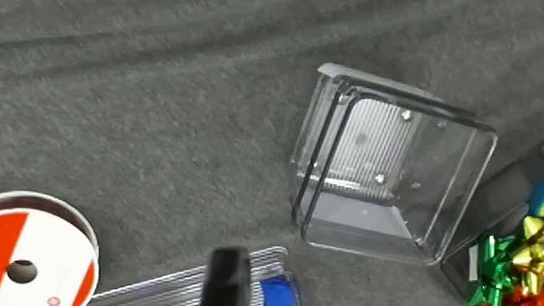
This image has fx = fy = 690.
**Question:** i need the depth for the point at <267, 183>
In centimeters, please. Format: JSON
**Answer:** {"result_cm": 52}

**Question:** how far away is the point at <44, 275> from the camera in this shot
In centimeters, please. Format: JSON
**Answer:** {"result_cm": 49}

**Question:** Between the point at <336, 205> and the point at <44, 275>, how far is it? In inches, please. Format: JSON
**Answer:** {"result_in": 8}

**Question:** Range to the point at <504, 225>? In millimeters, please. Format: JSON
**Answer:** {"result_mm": 562}

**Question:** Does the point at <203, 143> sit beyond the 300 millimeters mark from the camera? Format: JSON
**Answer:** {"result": true}

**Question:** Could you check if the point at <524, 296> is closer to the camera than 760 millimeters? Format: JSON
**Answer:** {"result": true}

